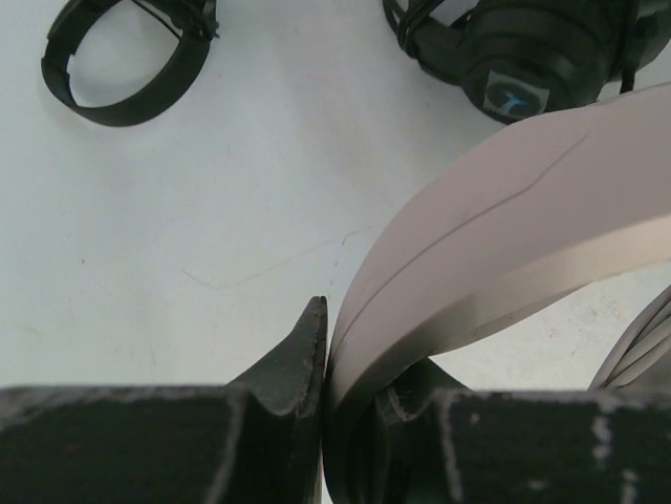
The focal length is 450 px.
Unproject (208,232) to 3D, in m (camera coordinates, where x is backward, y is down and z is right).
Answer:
(-0.383, -0.016, -0.106)

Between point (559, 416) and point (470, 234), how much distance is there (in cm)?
3.8

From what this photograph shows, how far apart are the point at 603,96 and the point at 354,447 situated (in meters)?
0.360

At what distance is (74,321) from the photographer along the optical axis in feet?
1.301

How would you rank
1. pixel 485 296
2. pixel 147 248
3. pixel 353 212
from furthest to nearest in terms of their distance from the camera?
pixel 147 248, pixel 353 212, pixel 485 296

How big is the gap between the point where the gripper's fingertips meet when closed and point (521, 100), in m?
0.221

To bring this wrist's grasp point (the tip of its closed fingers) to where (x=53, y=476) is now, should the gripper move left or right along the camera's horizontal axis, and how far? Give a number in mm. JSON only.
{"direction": "left", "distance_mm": 24}

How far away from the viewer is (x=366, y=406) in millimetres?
80

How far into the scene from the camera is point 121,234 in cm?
39.7

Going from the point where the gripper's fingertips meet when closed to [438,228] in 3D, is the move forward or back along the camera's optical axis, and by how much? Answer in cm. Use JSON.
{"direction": "back", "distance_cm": 7.5}

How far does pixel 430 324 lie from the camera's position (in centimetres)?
6.8

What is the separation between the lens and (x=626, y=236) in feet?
0.173

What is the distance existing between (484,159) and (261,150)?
0.326m

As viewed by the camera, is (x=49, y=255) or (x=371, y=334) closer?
(x=371, y=334)

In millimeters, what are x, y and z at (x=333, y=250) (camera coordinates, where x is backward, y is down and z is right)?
(-363, -1, -1)

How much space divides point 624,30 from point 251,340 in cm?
33.5

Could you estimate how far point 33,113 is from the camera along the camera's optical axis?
42.4 centimetres

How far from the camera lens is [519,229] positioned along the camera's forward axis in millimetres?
61

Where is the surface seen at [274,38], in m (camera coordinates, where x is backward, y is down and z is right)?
(-0.389, -0.183, -0.052)

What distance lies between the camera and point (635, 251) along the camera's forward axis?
2.08 inches

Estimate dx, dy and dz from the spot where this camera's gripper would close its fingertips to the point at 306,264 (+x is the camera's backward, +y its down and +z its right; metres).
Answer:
(-0.217, -0.008, -0.027)

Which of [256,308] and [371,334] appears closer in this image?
[371,334]

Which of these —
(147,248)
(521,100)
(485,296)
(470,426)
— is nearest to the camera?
(470,426)

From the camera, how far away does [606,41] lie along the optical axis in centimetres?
25.9

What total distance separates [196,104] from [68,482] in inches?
15.94

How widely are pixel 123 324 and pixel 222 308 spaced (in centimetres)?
9.0
